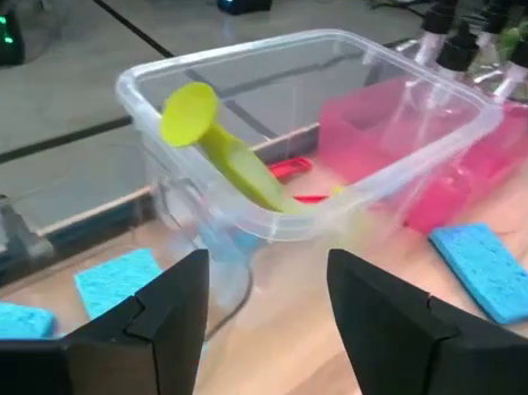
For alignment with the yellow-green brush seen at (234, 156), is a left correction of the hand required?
Yep.

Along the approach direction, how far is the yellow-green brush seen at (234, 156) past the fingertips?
7.9 centimeters.

